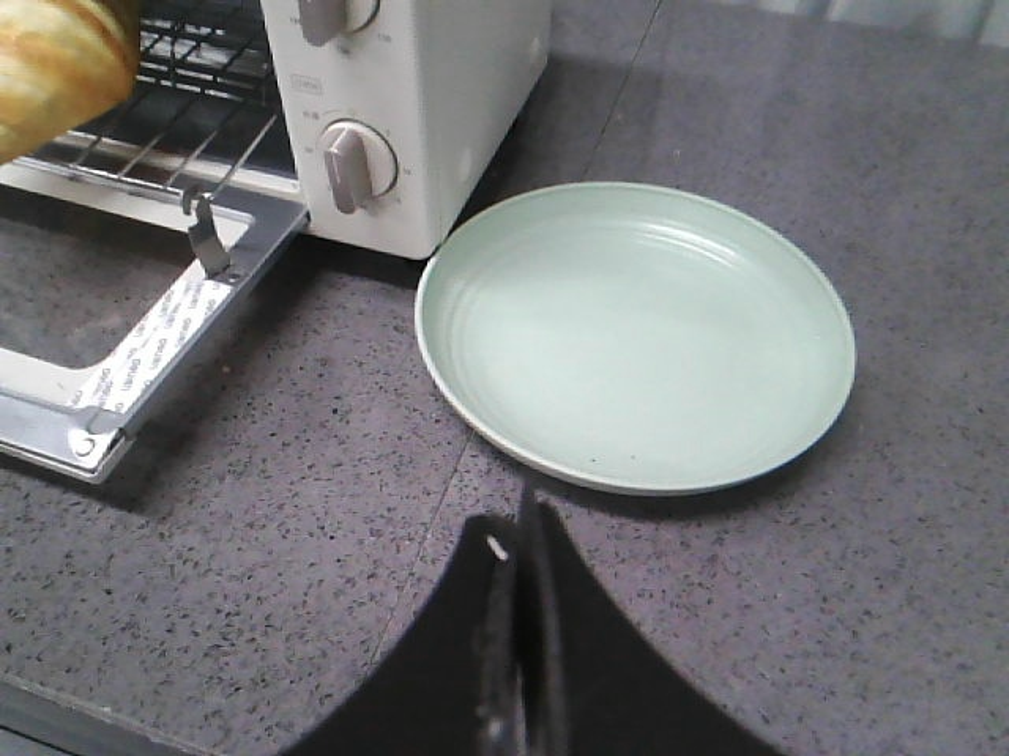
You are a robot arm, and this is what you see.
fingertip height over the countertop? The drop is 16.3 centimeters.
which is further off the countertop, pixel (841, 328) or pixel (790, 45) It's pixel (841, 328).
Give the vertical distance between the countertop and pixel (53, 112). Its height is 9.2 centimeters.
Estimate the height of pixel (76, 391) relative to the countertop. Its height is 3.4 centimeters.
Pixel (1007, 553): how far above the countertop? Its height is 0.0 centimeters.
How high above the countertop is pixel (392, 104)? Its height is 10.9 centimeters.
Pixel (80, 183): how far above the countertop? Its height is 3.8 centimeters.
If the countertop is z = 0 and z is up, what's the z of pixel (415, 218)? Its height is 5.3 centimeters.
